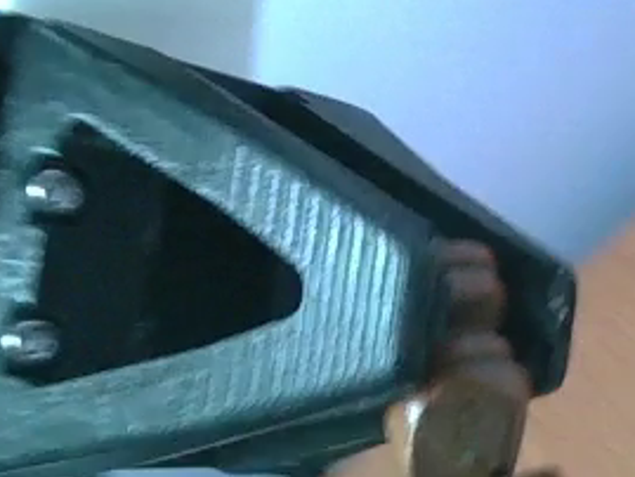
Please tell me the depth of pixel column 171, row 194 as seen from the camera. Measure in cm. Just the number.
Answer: 14.0
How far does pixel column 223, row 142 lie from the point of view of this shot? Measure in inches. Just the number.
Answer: 4.5
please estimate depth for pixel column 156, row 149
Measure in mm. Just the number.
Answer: 121
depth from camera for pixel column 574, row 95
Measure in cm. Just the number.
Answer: 67.8
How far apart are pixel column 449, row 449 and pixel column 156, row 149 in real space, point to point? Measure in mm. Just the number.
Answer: 54
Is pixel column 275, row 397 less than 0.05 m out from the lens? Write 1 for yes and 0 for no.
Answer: 0
